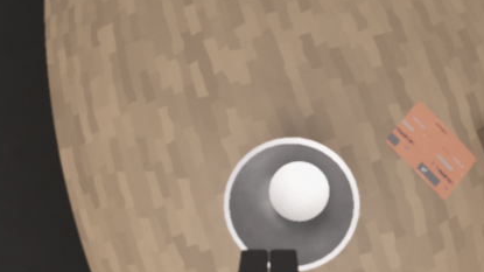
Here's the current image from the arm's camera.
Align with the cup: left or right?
right

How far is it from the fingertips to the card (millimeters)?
roughly 228 mm

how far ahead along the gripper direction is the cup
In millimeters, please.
roughly 166 mm

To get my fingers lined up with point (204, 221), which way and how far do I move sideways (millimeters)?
left by 64 mm

